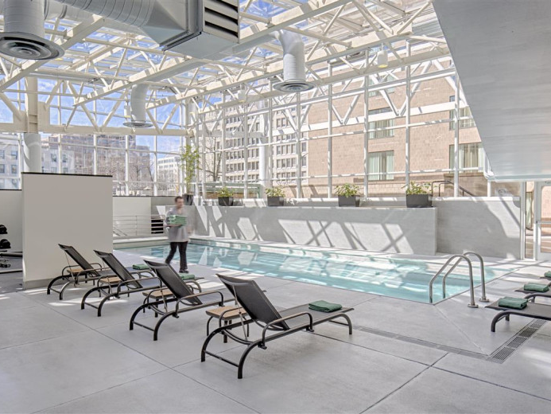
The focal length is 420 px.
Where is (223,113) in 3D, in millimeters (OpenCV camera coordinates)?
(-2513, -4479, 20159)

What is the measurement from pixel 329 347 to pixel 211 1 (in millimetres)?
4117

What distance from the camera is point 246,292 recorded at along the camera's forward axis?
4119 mm

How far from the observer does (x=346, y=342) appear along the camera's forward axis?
182 inches

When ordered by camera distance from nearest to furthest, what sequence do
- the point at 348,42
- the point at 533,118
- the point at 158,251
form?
the point at 533,118, the point at 348,42, the point at 158,251

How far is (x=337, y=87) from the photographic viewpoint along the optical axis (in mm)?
15843

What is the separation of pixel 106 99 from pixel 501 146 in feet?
66.5

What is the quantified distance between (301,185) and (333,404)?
13589mm

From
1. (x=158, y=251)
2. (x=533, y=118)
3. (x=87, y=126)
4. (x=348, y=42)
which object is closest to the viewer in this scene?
(x=533, y=118)

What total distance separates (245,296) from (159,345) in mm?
1189

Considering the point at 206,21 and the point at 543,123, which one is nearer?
the point at 543,123

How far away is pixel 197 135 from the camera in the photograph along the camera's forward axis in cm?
2147

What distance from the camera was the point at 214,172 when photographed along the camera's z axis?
20683mm

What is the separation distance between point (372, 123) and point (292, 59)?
581cm

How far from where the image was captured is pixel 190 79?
18666 millimetres

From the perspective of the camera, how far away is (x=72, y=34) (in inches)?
391

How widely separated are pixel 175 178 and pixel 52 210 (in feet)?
51.7

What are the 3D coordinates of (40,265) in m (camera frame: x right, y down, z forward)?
(-4.36, 1.08, 7.86)

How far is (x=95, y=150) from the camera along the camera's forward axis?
21.6 m

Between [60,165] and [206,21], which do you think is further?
[60,165]

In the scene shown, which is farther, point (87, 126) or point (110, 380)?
point (87, 126)

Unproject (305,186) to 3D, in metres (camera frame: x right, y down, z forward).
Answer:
(1.19, -0.79, 16.42)

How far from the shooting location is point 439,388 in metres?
3.44
